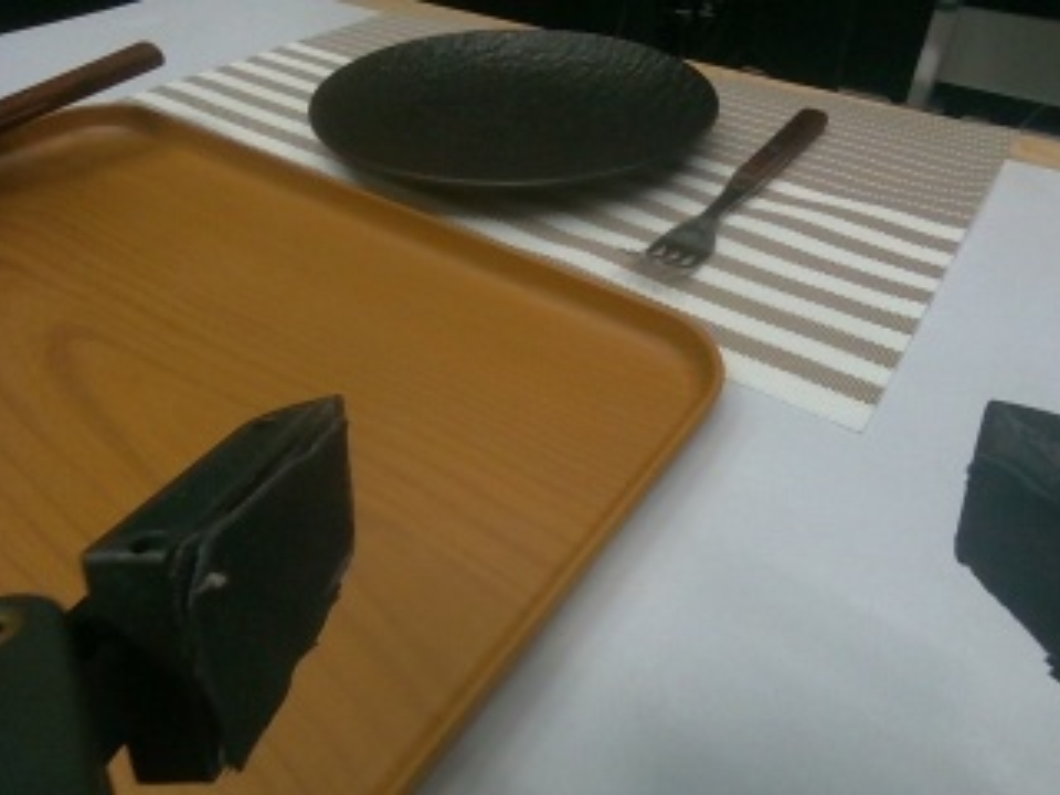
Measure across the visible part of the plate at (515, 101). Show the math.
Real size: about 20.6 cm
Edges: (309, 109), (717, 109)
Size in the image = 717 - 309 = 408 px
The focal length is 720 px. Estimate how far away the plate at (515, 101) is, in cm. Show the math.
Distance from the camera = focal length * real size / size in the image = 720 * 20.6 / 408 = 36.4 cm
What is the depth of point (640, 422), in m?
0.232
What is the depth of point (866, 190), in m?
0.350
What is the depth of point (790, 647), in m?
0.179
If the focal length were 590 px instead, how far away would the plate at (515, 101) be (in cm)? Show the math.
Distance from the camera = focal length * real size / size in the image = 590 * 20.6 / 408 = 29.8 cm
